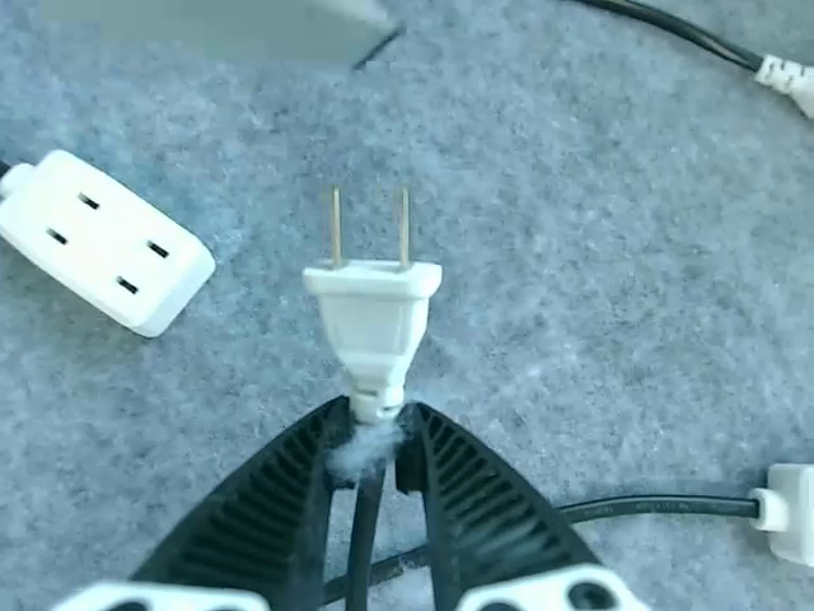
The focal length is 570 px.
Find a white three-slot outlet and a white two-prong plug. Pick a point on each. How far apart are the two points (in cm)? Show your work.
White three-slot outlet: at (108, 242), depth ≈ 14.9 cm
White two-prong plug: at (372, 306), depth ≈ 10.4 cm
Gap across the image ≈ 7.4 cm
Depth gap = 14.9 - 10.4 = 4.5 cm
Straight-line distance = √(gap across the image² + depth gap²) = √(7.4² + 4.5²) = 8.7 cm
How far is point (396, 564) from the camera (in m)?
0.156
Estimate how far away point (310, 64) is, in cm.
18.3
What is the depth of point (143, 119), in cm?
17.4
